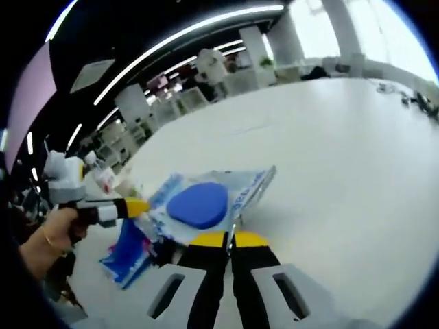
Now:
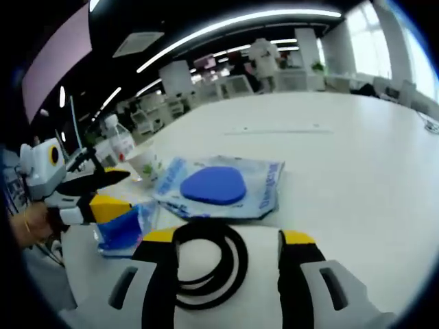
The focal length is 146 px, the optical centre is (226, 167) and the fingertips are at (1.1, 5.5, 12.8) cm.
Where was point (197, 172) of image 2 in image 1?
[181, 192]
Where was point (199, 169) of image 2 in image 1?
[184, 188]
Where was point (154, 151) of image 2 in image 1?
[135, 175]
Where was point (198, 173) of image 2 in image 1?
[182, 192]
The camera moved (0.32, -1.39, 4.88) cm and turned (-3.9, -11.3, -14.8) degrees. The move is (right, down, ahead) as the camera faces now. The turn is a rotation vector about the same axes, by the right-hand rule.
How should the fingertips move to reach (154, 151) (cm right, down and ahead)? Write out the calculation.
Same point in image 1: (135, 175)
Lens distortion: too large to triangulate
Depth by eye ~ 26.4 cm
Right of the camera ~ -14.2 cm
Down from the camera ~ -3.1 cm
From the fingertips = (right, down, depth) - fingertips = (-14.2, -3.1, 26.4) - (1.1, 5.5, 12.8) = (-15.3, -8.6, 13.6) cm
Between the fingers? no
